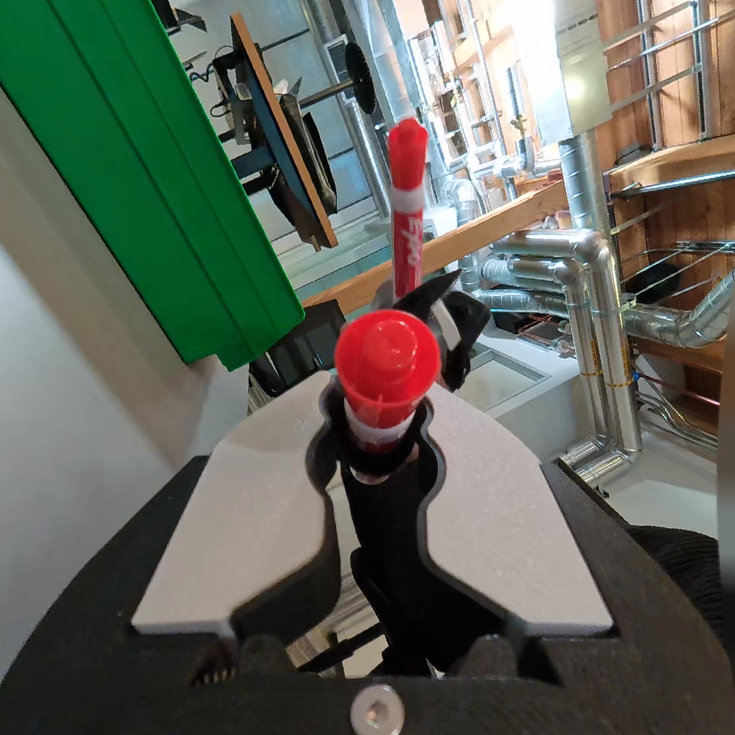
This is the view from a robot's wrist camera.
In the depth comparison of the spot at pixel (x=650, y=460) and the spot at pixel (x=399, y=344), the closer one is the spot at pixel (x=399, y=344).
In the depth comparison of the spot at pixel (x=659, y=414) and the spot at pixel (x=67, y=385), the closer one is the spot at pixel (x=67, y=385).
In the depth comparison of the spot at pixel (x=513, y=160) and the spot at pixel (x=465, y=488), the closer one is the spot at pixel (x=465, y=488).
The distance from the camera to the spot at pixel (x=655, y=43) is two hundred eighty-two centimetres.
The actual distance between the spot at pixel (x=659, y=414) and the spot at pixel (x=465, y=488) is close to three hundred ninety-five centimetres.
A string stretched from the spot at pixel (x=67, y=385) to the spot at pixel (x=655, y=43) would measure three hundred seventy-six centimetres.
